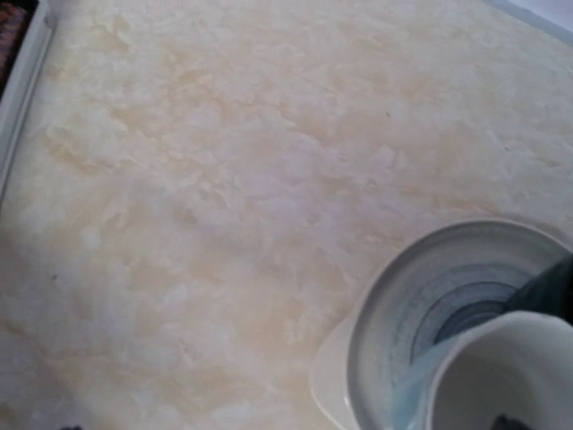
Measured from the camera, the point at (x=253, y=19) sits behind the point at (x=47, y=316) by 0.090 m.
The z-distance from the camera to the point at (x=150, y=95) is 0.352 m.
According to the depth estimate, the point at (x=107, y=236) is 0.309 m from the camera.
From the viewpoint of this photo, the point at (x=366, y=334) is 0.263 m away.
